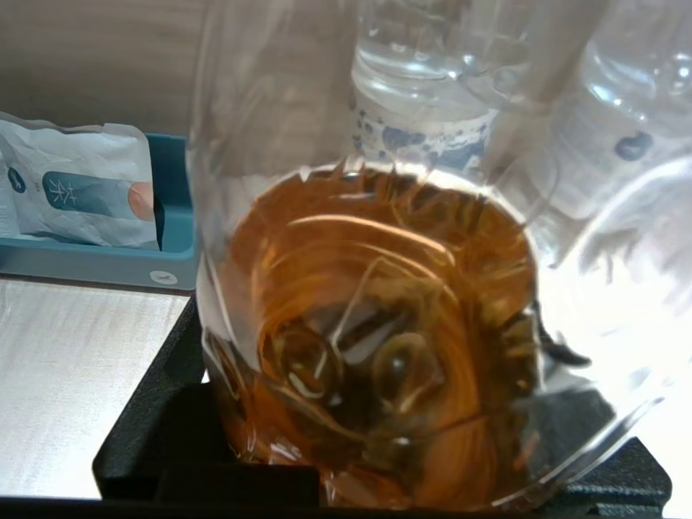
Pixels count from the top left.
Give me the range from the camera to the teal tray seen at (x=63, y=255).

20.3 cm

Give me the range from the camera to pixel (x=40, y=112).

22.7 cm

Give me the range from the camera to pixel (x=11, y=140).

20.2 cm

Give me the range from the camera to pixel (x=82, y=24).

19.5 cm

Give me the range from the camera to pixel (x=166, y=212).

23.6 cm

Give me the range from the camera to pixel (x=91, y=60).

20.9 cm

